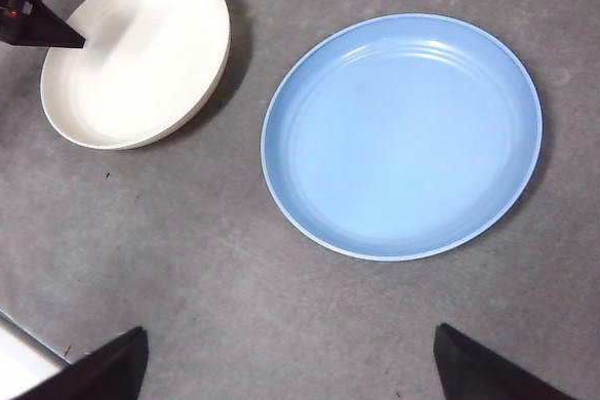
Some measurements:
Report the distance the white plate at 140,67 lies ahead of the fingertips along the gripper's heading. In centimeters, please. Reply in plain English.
The remaining forward travel before the fingers are even with the white plate at 140,67 is 37.2 centimeters.
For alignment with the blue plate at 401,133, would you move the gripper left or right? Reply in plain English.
Horizontally, the blue plate at 401,133 is offset from the gripper to the right.
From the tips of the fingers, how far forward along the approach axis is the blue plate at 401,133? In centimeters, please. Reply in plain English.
The forward distance from the fingertips along the approach axis to the blue plate at 401,133 is 25.6 centimeters.
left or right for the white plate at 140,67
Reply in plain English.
In the photo, the white plate at 140,67 is found to the left of the gripper.
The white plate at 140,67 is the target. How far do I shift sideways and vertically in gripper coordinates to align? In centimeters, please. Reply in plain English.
In the tool frame, pointing the fingers straight at the white plate at 140,67 calls for a shift of 14.6 centimeters to the left and 5.6 centimeters up.
